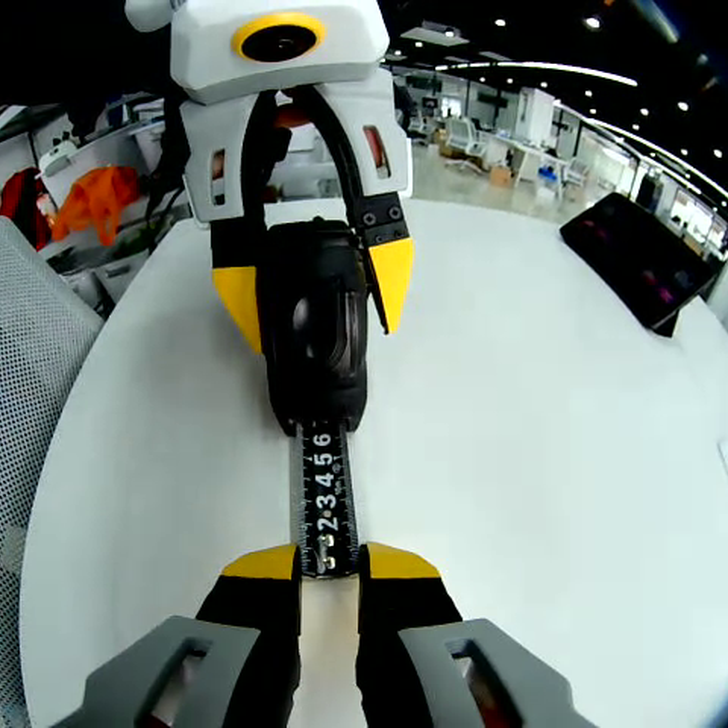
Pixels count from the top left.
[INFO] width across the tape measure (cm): 2.3
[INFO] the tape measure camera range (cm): 12.6
